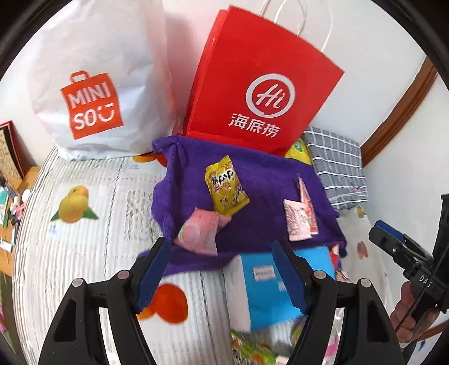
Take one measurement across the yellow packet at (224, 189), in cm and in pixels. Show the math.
Physical size ≈ 8.4 cm
Opposite edges: (213, 164), (235, 213)
Apparent size = √((235 - 213)² + (213 - 164)²) = 54 px
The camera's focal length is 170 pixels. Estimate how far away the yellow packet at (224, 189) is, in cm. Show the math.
Distance = focal length · physical size / apparent size = 170 · 8.4 / 54 = 26.4 cm
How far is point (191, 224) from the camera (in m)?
0.21
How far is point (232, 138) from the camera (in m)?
0.31
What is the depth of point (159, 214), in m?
0.19
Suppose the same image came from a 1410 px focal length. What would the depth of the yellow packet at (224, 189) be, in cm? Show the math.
Distance = focal length · physical size / apparent size = 1410 · 8.4 / 54 = 219.3 cm
